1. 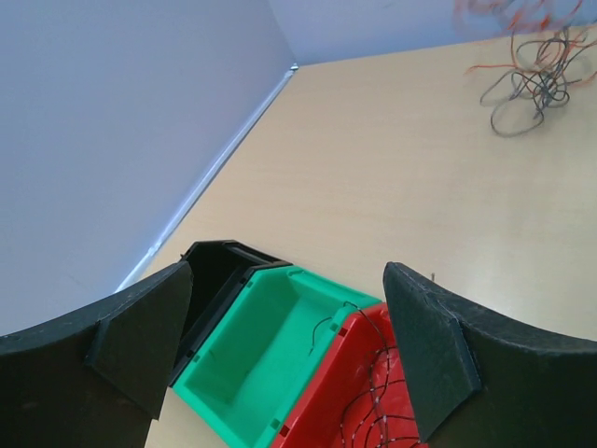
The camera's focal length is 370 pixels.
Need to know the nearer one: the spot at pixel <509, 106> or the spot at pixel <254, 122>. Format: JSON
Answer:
{"value": "spot at pixel <509, 106>"}
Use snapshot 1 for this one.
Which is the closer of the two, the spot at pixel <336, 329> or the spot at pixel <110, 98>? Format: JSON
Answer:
{"value": "spot at pixel <336, 329>"}
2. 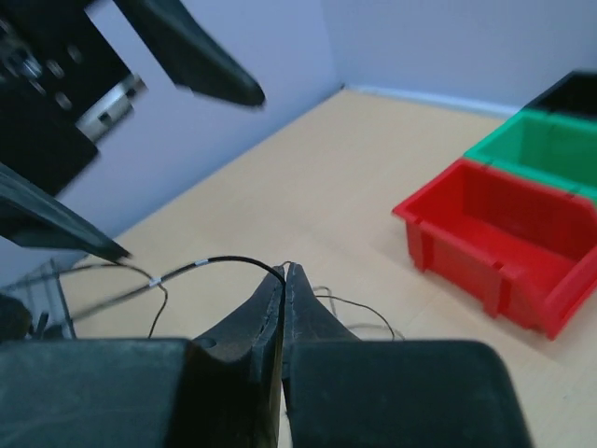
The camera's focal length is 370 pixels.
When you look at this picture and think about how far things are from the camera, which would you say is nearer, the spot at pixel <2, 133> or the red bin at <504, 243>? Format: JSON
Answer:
{"value": "spot at pixel <2, 133>"}
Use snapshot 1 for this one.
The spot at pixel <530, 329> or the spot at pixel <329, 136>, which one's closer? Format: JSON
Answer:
{"value": "spot at pixel <530, 329>"}
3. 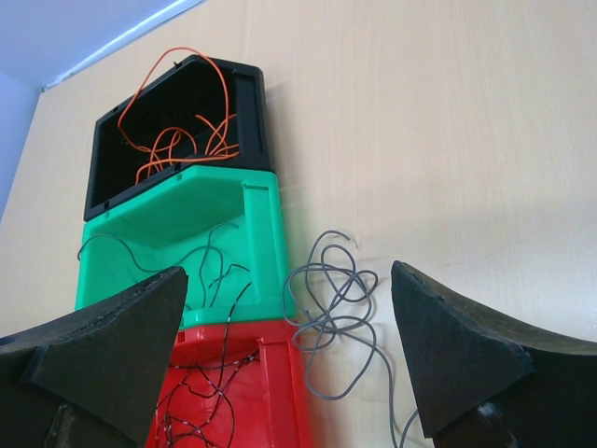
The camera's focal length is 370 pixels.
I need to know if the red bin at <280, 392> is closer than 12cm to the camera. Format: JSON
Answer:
{"value": false}
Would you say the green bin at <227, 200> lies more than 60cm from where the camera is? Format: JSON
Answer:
{"value": false}
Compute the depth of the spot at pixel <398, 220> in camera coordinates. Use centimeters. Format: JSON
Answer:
{"value_cm": 27.0}
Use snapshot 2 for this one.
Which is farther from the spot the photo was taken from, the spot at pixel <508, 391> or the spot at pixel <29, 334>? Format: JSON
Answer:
{"value": "spot at pixel <29, 334>"}
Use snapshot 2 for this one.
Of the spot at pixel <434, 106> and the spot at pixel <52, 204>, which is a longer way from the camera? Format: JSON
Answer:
{"value": "spot at pixel <434, 106>"}
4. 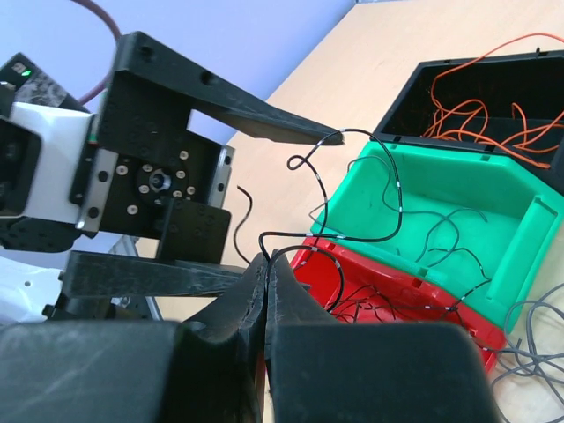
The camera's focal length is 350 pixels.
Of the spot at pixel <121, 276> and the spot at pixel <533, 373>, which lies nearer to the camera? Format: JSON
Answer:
{"value": "spot at pixel <121, 276>"}
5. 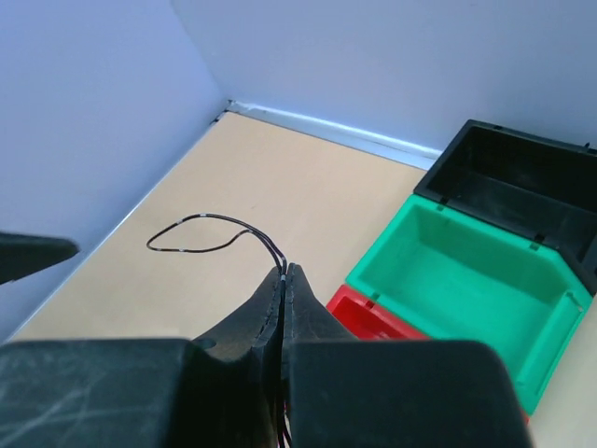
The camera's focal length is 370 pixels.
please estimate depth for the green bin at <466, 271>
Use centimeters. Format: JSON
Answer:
{"value_cm": 39.9}
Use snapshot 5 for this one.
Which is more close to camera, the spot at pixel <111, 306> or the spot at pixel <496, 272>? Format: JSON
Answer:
{"value": "spot at pixel <496, 272>"}
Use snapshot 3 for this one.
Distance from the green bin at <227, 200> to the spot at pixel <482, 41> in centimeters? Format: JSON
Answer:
{"value_cm": 23.6}
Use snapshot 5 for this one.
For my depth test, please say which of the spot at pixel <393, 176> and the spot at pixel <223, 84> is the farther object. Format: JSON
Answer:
{"value": "spot at pixel <223, 84>"}
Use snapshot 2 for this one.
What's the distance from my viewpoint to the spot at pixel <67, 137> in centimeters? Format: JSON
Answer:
{"value_cm": 18.0}
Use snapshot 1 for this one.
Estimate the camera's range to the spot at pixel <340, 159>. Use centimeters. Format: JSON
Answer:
{"value_cm": 57.6}
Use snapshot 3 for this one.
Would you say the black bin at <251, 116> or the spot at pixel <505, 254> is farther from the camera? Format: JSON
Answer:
{"value": "black bin at <251, 116>"}
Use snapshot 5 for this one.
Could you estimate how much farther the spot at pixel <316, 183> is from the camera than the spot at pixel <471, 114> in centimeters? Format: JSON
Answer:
{"value_cm": 12.4}
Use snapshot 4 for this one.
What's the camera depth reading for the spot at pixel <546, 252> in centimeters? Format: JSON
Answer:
{"value_cm": 29.2}
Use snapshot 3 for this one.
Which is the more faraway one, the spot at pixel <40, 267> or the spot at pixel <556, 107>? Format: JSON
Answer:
{"value": "spot at pixel <40, 267>"}
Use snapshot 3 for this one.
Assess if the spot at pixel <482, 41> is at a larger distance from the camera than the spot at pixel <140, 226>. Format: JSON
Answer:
{"value": false}
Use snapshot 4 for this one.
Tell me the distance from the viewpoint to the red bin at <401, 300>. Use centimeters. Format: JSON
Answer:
{"value_cm": 29.9}
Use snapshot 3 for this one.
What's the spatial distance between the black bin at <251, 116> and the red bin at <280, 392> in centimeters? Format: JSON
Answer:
{"value_cm": 22.3}
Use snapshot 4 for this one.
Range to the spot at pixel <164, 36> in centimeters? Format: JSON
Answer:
{"value_cm": 64.1}
